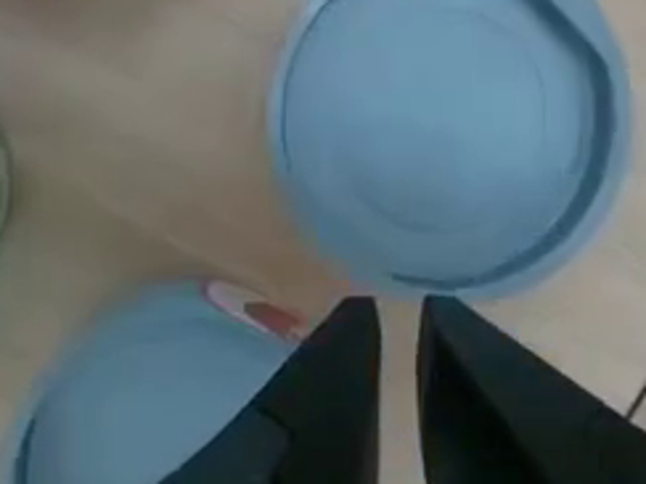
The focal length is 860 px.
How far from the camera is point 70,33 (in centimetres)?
16.9

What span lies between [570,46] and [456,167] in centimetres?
3.0

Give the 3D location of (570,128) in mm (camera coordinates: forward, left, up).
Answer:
(160, -46, 21)

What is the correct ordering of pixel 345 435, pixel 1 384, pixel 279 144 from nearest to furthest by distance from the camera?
pixel 345 435
pixel 279 144
pixel 1 384

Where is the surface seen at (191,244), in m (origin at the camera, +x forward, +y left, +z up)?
(0.179, 0.027, 0.000)

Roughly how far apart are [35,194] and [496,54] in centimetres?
9.5

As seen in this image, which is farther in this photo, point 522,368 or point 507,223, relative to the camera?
point 507,223

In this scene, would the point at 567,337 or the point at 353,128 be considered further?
the point at 567,337

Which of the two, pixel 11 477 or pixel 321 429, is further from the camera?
pixel 11 477

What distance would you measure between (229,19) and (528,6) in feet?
0.194

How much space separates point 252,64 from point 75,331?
0.067 metres

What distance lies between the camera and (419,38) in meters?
0.152

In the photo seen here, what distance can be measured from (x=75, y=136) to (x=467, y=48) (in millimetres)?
80

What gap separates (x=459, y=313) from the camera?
0.327 feet

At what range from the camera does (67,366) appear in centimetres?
14.9

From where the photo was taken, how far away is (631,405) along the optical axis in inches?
7.59

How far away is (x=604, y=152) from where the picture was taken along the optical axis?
15.5 centimetres

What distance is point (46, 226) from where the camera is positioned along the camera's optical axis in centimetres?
17.5

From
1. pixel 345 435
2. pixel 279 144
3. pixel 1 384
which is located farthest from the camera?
pixel 1 384

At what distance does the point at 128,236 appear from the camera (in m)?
0.177

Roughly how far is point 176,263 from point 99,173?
0.024 metres

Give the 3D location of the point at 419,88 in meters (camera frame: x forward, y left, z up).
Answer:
(0.155, -0.017, 0.028)

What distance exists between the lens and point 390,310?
182mm
